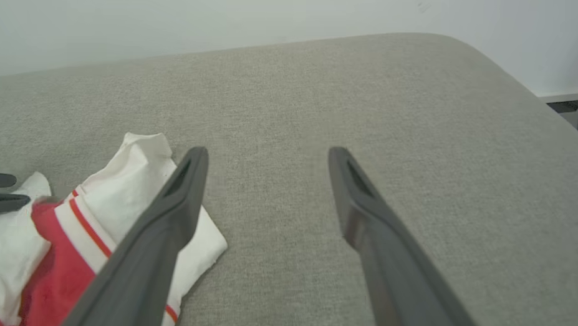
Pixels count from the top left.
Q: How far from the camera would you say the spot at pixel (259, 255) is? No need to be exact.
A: About 21 centimeters from the camera.
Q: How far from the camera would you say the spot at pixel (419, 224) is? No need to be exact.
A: About 23 centimeters from the camera.
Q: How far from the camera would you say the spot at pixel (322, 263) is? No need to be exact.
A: About 21 centimeters from the camera.
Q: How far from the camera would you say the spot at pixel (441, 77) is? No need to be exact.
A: About 36 centimeters from the camera.
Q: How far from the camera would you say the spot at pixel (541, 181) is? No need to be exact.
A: About 26 centimeters from the camera.
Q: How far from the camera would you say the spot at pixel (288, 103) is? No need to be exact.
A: About 32 centimeters from the camera.
